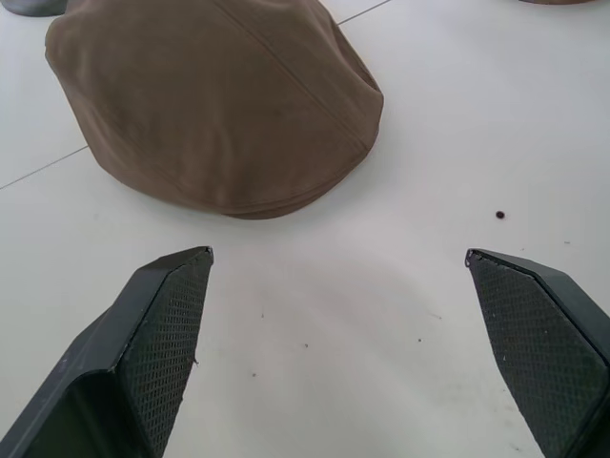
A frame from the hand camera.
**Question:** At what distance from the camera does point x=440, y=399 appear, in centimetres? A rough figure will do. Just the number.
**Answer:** 15

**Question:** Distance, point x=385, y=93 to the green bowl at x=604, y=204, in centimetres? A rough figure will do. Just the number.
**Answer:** no green bowl in this image

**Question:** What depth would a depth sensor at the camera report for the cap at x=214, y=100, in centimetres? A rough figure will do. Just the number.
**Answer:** 22

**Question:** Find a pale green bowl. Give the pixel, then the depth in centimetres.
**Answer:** not visible

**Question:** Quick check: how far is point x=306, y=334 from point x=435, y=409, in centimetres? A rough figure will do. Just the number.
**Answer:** 7

